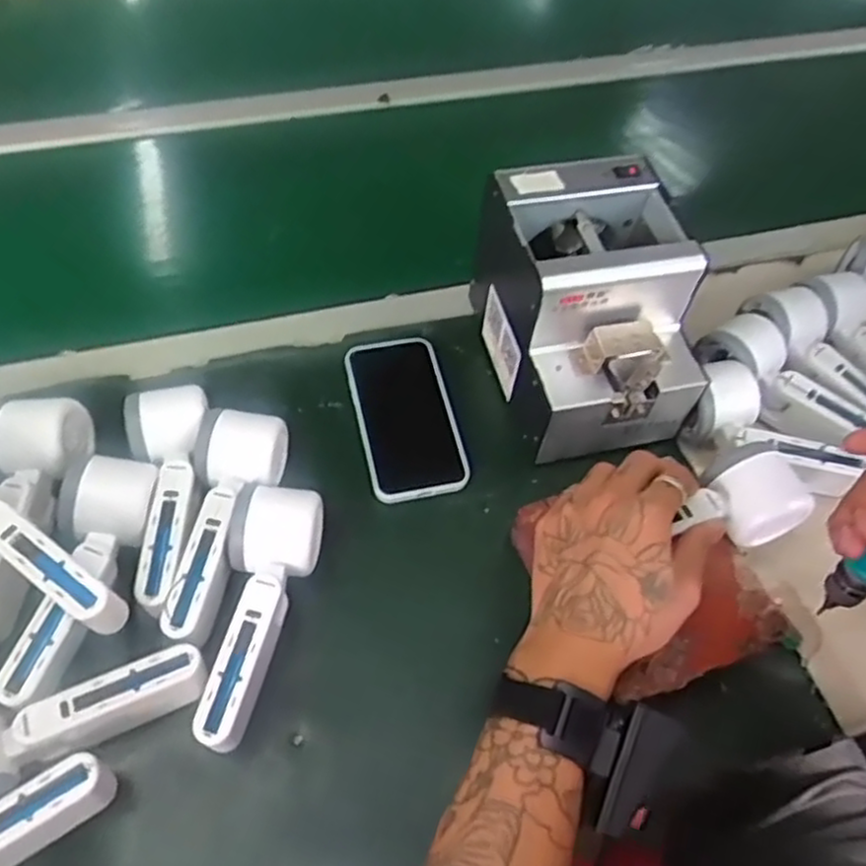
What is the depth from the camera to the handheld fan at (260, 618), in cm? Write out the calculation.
Edges: (301, 489), (197, 741)
Actual span across the view ~ 17.7 cm
Span in the image = sqrt((301 - 197)**2 + (741 - 489)**2) = 273 px
Focal length ~ 730 px
Distance = focal length * actual span / span in the image = 730 * 17.7 / 273 = 47.3 cm
